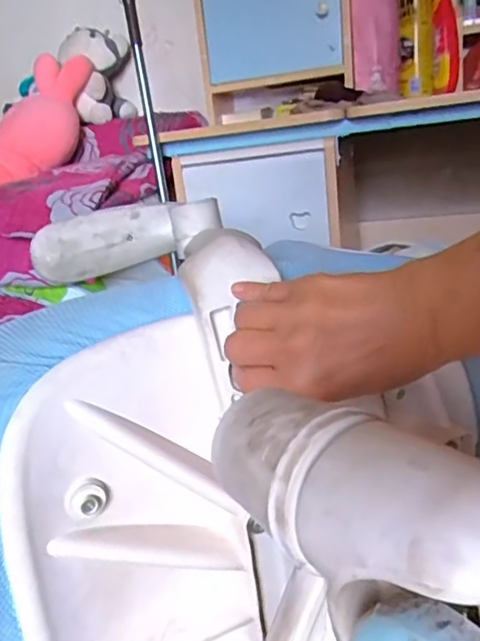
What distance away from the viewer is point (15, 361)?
1.135 ft

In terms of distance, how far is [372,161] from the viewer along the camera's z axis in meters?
1.510

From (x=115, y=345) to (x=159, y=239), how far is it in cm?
23.8

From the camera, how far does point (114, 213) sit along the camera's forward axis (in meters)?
0.574

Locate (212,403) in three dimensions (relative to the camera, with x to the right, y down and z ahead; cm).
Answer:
(-1.9, 5.7, 39.9)

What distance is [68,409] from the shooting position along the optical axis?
353 millimetres

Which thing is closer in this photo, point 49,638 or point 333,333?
point 333,333

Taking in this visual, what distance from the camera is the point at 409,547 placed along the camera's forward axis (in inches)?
3.83

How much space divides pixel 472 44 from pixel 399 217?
0.397 metres

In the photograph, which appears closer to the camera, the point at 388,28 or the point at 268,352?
the point at 268,352

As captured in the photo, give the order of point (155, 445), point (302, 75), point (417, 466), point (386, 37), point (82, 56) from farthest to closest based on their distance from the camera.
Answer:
point (82, 56)
point (302, 75)
point (386, 37)
point (155, 445)
point (417, 466)

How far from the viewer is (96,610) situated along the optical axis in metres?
0.373

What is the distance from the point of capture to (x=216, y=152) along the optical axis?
3.527 feet

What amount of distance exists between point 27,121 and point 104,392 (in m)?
1.317

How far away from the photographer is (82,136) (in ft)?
5.259

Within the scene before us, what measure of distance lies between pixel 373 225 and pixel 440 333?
1.230m

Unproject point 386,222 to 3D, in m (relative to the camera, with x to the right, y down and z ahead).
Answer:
(0.366, -0.244, 1.478)

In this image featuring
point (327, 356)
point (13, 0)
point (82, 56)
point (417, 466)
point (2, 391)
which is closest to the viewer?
point (417, 466)

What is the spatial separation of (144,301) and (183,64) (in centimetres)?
139.6

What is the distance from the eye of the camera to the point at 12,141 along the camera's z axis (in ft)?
4.693

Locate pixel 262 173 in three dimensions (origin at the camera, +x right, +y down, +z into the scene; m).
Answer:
(0.040, -0.267, 1.061)

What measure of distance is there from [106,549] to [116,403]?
9.1 centimetres

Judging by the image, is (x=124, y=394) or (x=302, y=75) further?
(x=302, y=75)
